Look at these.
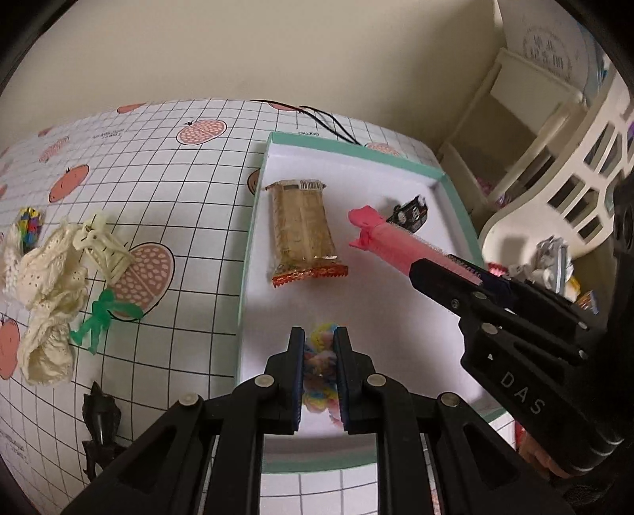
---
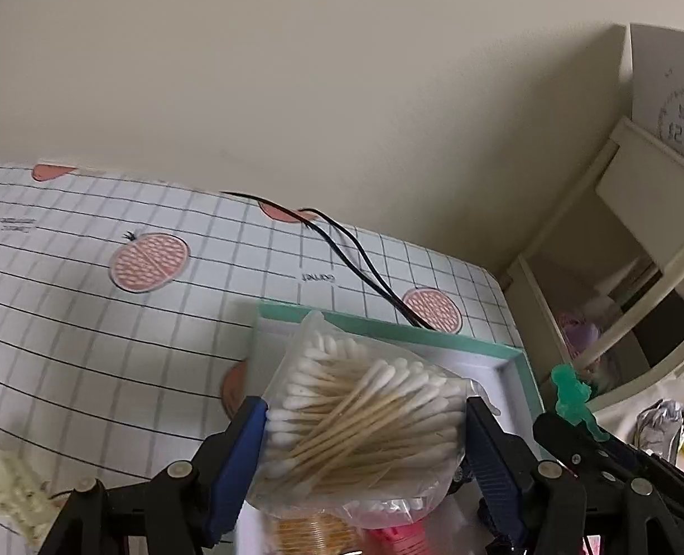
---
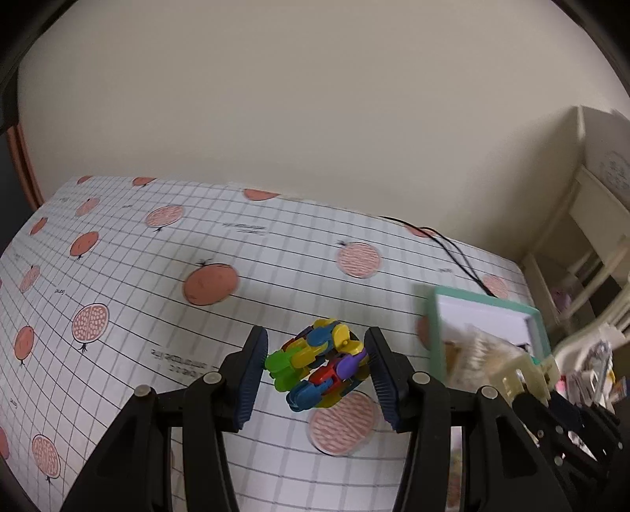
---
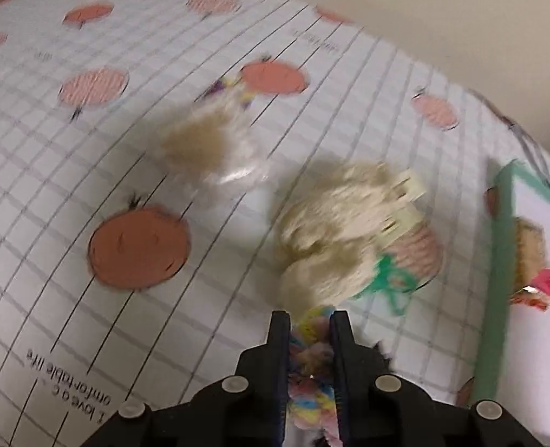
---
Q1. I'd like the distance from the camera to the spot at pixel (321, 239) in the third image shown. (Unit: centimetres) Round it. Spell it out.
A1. Thirty-five centimetres

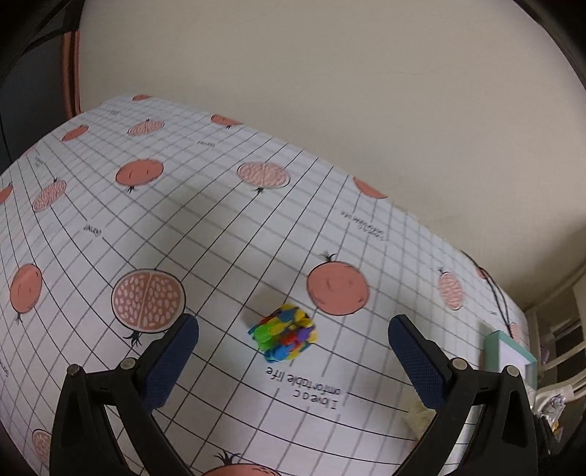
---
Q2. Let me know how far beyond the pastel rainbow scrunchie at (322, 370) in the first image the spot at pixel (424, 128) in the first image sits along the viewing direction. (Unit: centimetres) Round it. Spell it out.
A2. Thirty-two centimetres

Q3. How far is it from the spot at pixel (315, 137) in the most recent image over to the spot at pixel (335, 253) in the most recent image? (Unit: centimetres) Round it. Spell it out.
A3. Twenty-seven centimetres

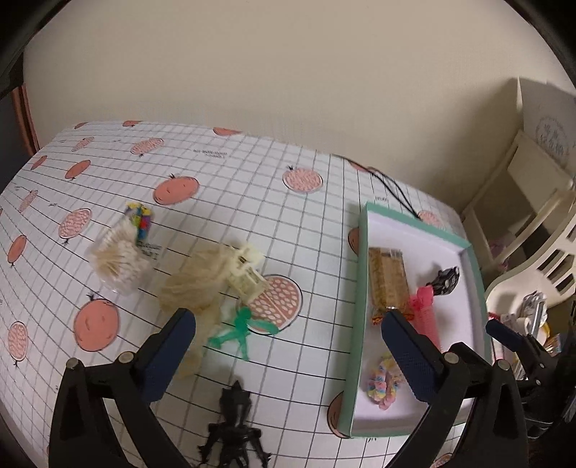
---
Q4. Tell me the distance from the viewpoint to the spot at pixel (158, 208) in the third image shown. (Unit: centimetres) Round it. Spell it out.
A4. Thirty-six centimetres

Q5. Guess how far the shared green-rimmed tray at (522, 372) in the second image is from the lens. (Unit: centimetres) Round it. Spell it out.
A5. Twenty-six centimetres

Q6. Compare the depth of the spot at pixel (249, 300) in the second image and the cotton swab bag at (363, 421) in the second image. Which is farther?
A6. The spot at pixel (249, 300) in the second image

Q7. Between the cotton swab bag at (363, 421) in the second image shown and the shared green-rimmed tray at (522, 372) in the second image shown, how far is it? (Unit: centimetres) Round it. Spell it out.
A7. Twenty-three centimetres

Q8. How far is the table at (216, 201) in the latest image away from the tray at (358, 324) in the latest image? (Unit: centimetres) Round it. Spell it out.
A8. Twenty-four centimetres

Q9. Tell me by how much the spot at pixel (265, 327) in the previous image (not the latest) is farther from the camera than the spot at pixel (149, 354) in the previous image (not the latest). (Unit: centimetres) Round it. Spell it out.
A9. Eight centimetres

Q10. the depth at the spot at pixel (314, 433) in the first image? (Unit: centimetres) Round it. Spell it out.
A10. Fourteen centimetres

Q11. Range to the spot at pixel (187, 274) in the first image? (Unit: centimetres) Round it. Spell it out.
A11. Seventeen centimetres

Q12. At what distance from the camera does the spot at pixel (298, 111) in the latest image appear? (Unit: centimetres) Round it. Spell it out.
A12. Forty-two centimetres

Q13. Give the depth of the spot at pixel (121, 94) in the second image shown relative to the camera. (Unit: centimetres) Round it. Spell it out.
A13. Thirty centimetres

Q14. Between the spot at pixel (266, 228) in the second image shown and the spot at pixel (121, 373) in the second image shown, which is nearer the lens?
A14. The spot at pixel (121, 373) in the second image shown

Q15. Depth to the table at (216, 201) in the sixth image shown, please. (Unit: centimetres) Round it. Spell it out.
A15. Twenty-nine centimetres

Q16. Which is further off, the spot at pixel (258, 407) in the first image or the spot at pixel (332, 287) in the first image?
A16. The spot at pixel (332, 287) in the first image

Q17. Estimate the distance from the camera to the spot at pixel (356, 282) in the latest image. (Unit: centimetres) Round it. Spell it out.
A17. Twenty-five centimetres

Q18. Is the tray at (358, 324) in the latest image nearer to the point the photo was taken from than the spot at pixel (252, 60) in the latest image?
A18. Yes

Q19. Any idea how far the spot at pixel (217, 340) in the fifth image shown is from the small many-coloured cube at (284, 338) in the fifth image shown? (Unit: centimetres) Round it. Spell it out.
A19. Six centimetres

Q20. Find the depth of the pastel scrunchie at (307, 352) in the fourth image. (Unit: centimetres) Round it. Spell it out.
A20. Eleven centimetres

